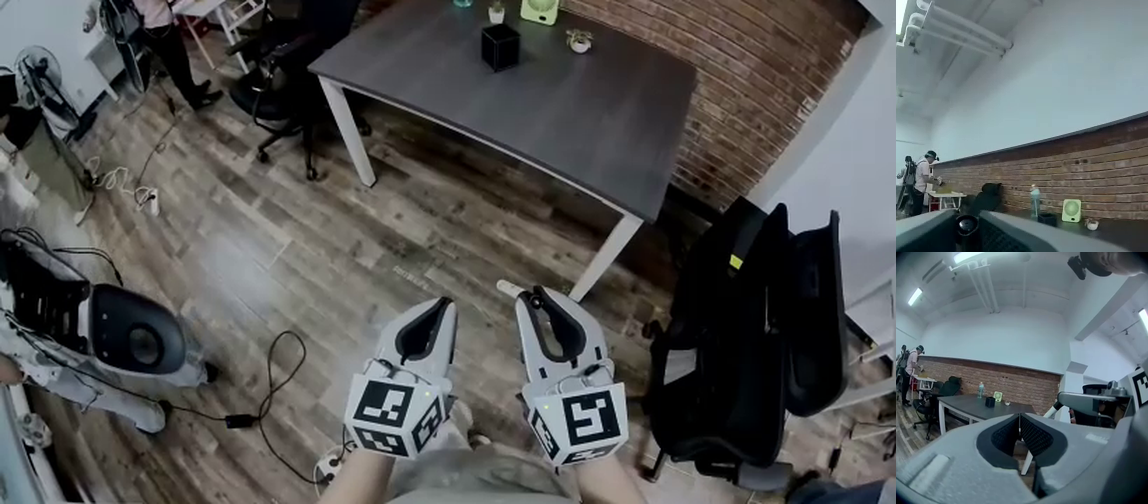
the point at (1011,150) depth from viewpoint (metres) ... 1.94
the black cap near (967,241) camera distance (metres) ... 0.08
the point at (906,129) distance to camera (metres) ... 4.02
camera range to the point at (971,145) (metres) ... 2.44
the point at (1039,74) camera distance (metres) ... 1.65
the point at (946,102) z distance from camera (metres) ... 3.99
